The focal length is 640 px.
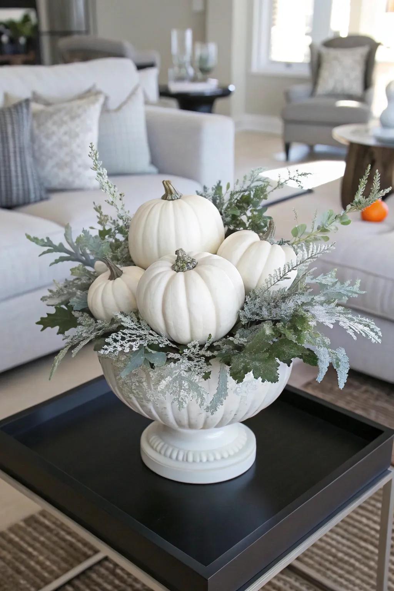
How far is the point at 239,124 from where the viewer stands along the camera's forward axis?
6.81 meters

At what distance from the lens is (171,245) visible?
96cm

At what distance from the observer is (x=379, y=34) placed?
5.81 meters

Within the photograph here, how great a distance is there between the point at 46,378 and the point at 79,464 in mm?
1042

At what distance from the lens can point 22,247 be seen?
2.03 meters

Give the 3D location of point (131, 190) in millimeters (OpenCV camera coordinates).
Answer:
(-262, -417, 2539)

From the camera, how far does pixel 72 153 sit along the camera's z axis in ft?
8.20

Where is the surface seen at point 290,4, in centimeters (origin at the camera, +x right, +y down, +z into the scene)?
(89, -279, 614)

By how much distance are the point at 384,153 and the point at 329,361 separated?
2467mm

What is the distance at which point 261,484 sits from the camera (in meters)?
1.02

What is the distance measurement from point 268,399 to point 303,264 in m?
0.20

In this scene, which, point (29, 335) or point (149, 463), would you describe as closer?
point (149, 463)

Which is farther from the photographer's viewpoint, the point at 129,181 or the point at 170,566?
the point at 129,181

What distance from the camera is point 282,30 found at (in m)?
6.28

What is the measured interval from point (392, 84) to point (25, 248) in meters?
2.13

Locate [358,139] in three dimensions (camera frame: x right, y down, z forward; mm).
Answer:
(797, -768, 3162)

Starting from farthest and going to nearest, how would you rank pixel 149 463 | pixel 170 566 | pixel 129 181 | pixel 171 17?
pixel 171 17
pixel 129 181
pixel 149 463
pixel 170 566

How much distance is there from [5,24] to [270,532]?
24.5ft

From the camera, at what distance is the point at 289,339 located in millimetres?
848

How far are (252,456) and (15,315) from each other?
1.19 metres

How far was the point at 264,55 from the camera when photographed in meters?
6.48

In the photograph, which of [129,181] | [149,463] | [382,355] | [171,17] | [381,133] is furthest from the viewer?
[171,17]
